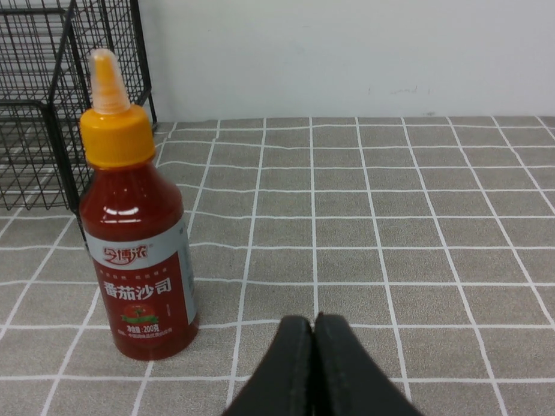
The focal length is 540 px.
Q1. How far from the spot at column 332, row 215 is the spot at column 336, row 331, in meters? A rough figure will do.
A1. Approximately 0.34 m

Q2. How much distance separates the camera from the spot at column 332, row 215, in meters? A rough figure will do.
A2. Approximately 0.45 m

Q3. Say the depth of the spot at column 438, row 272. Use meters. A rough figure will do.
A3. Approximately 0.39 m

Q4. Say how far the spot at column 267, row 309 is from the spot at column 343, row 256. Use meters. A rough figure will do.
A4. Approximately 0.08 m

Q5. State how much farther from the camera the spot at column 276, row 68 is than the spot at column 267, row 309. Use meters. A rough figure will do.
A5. Approximately 0.21 m

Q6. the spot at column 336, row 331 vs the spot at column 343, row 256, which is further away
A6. The spot at column 343, row 256

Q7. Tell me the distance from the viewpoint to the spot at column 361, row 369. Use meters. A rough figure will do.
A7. Approximately 0.09 m

